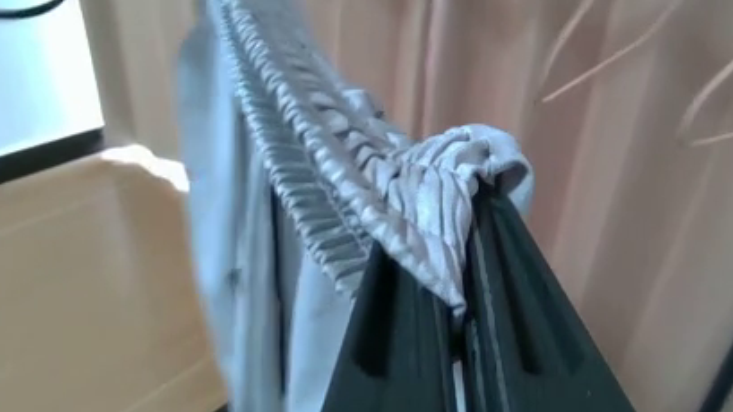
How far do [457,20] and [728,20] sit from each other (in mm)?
402

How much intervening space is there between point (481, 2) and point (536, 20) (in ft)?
0.320

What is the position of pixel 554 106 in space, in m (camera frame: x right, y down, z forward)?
(0.306, -0.161, 0.932)

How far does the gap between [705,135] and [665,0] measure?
0.199 m

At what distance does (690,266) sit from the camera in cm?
90.1

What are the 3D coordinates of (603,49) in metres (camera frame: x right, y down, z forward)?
(0.352, -0.233, 0.848)

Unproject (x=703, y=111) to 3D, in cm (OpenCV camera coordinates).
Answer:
(47.9, -13.4, 79.9)

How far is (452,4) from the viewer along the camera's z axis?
962mm

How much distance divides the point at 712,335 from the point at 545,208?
347 mm

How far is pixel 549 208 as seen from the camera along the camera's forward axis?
3.363 feet

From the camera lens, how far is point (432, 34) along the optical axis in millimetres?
1014

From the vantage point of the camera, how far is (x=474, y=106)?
1028mm

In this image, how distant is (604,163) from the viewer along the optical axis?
0.923 metres

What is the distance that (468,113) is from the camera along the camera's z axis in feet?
3.397

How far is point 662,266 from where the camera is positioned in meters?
0.932

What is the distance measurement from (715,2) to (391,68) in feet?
1.805

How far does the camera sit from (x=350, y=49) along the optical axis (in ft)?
3.720

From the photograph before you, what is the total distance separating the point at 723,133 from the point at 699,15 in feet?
0.554
